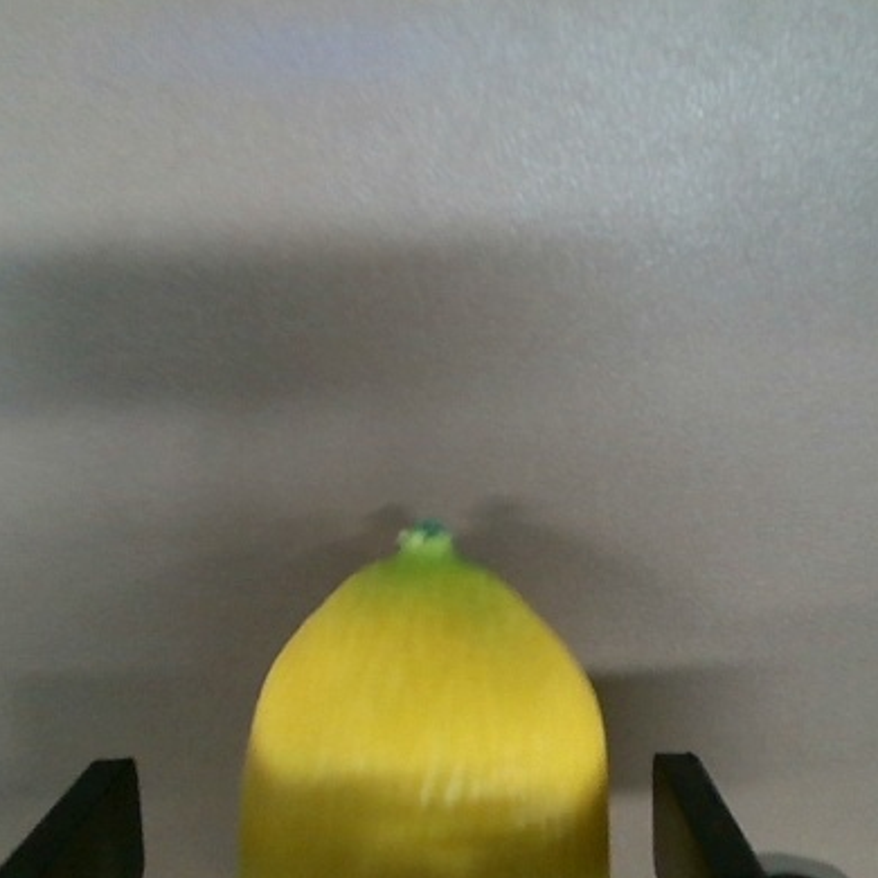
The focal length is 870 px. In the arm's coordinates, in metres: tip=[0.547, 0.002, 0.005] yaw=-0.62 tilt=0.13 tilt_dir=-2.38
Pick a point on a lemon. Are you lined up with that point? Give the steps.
Lemon: at (428, 849)
Where the gripper would land: (400, 744)
Offset right in the image ≈ 0.008 m
Offset up in the image ≈ 0.018 m (measured in the arm's xy plane; from this camera angle, the point appears below the landing spot)
Image right, in the arm's axes = (cos(yaw), sin(yaw)) = (cos(-0.62), sin(-0.62)) = (0.814, -0.581)
Image up, in the arm's axes = (-sin(yaw), cos(yaw)) = (0.581, 0.814)
Move = offset right · image right + offset up · image up = 0.008 · (0.814, -0.581) + 0.018 · (0.581, 0.814) = (0.017, 0.010) m
Target = tip + move = (0.547, 0.002) + (0.017, 0.010) = (0.564, 0.012) m
Distance to move = √(0.017² + 0.010²) = 0.01972 m
Lined up (within 0.02 m)? 0.01972 < 0.02, so yes
